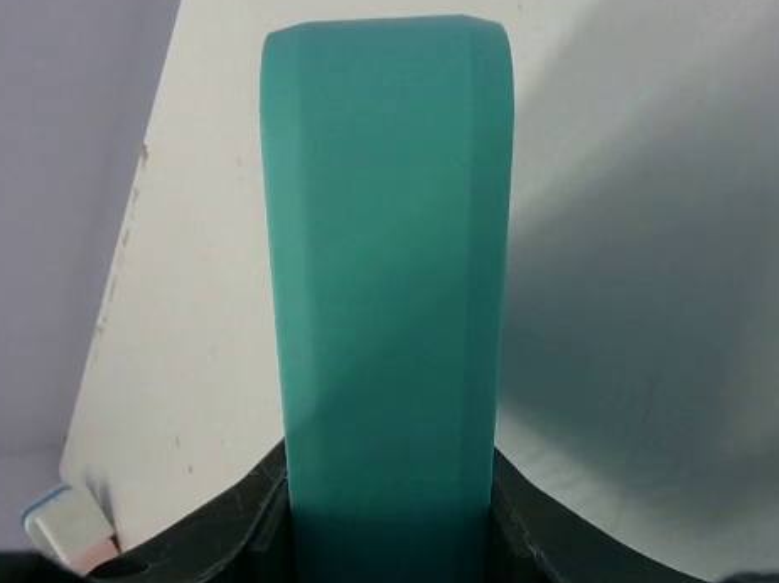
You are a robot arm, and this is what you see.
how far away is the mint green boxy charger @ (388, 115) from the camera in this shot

The depth is 8.0 cm.

